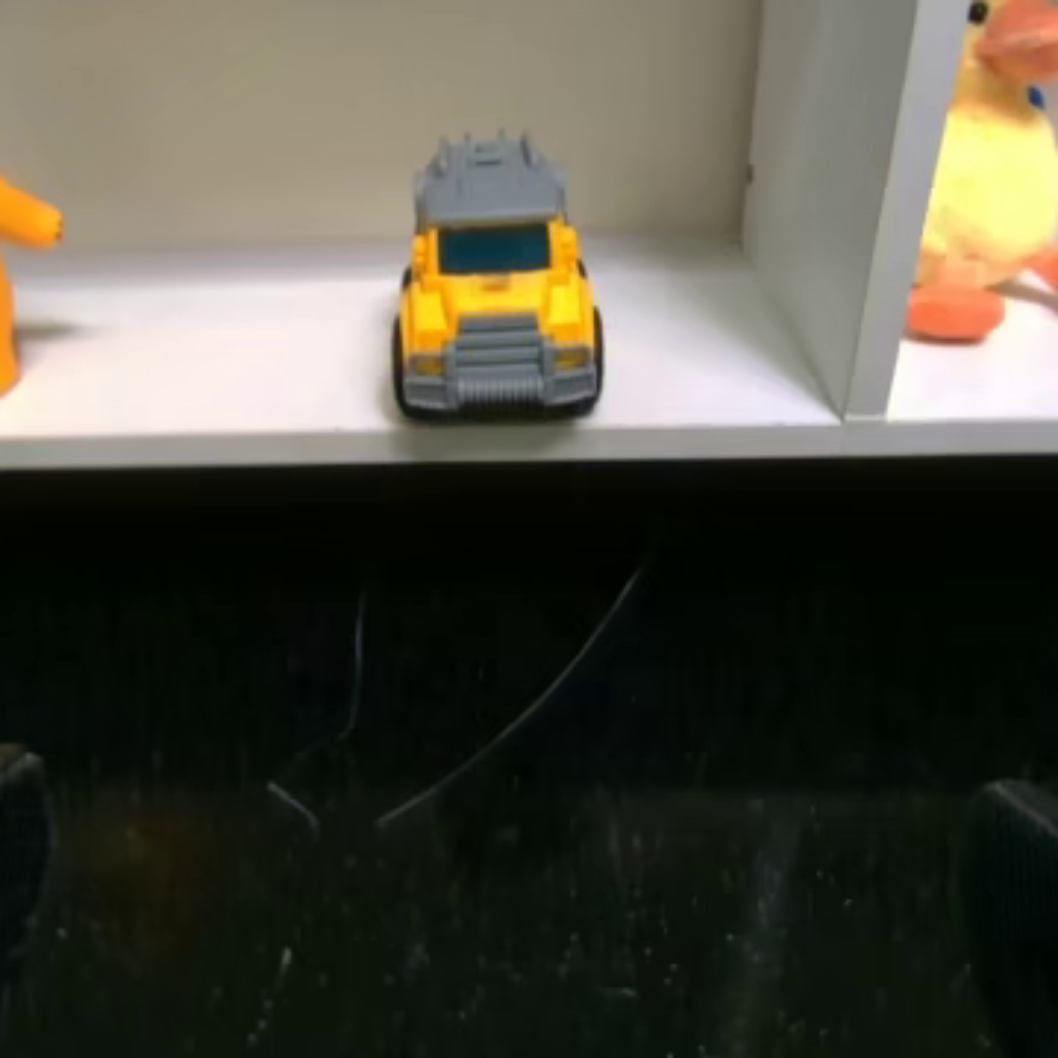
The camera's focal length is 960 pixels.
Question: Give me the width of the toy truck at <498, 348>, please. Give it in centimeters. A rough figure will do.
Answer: 5 centimeters

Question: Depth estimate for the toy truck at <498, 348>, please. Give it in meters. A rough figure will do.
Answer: 0.27 meters

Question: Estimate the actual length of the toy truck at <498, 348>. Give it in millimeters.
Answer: 83 millimeters

